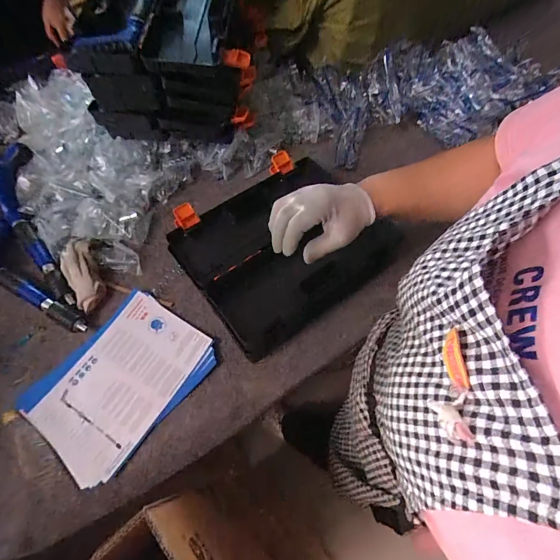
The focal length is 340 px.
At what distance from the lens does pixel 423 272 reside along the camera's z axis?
11.94 inches

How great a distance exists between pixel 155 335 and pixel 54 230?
0.322 metres

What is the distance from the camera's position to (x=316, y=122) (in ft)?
2.679

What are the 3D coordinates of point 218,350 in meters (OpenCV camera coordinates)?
(-0.109, 0.125, 0.609)

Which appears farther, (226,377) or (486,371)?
(226,377)

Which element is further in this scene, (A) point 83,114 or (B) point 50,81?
(B) point 50,81

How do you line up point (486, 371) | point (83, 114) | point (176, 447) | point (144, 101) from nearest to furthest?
point (486, 371) < point (176, 447) < point (144, 101) < point (83, 114)

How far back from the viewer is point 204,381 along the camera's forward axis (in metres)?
0.587

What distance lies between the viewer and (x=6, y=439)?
0.551 metres

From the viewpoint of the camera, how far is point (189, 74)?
61.6 cm

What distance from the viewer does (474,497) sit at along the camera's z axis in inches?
7.77

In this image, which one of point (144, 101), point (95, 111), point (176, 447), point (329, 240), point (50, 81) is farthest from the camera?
point (50, 81)

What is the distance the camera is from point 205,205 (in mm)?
783

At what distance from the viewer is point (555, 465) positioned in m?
0.160

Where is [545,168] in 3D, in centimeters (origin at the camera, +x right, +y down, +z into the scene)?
(18.5, -7.8, 23.9)

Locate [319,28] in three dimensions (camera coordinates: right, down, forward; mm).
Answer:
(100, -633, 868)

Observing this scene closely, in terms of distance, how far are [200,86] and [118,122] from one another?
0.710 feet

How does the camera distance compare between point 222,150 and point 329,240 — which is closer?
point 329,240

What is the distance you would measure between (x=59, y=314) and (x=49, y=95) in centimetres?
61.5

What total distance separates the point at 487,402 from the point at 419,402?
2.23 inches

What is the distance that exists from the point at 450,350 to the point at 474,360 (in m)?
0.019

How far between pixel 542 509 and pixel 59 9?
5.652 ft

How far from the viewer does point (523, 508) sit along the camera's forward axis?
17.0 centimetres
